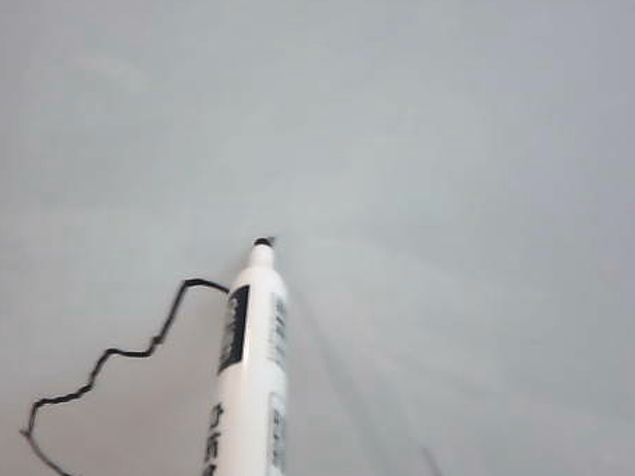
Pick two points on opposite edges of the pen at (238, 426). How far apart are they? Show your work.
Physical size ≈ 1.3 cm
Edge pixels: (211, 424), (284, 430)
Size in the image = √((284 - 211)² + (430 - 424)²) = 73 px
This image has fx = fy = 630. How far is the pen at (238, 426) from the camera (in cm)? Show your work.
Distance = focal length · physical size / size in the image = 630 · 1.3 / 73 = 11.2 cm
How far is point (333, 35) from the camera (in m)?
0.167
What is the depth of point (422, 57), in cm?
15.6
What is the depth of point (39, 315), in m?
0.251
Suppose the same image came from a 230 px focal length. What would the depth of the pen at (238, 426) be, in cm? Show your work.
Distance = focal length · physical size / size in the image = 230 · 1.3 / 73 = 4.1 cm
